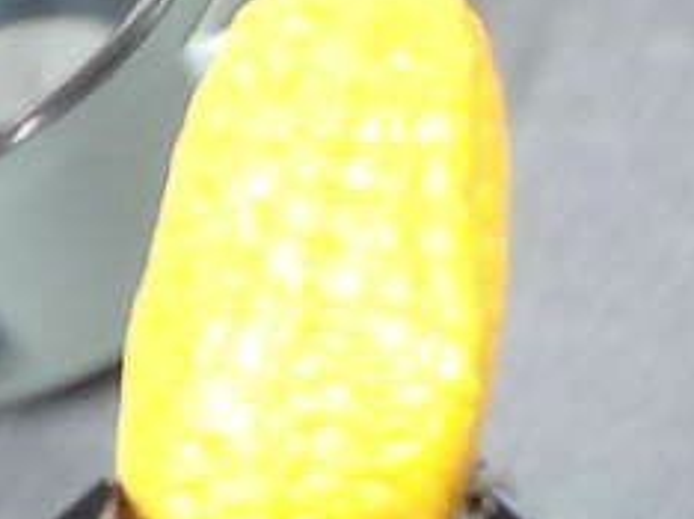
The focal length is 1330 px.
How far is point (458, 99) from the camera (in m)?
0.119
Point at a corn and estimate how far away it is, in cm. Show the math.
Location: (321, 292)
Endpoints: (118, 439), (466, 477)
Apparent size = √((466 − 118)² + (477 − 439)²) = 350 px
True size ≈ 3.2 cm
Depth = focal length × true size / apparent size = 1330 × 3.2 / 350 = 12.2 cm
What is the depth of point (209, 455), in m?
0.115
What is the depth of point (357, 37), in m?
0.119
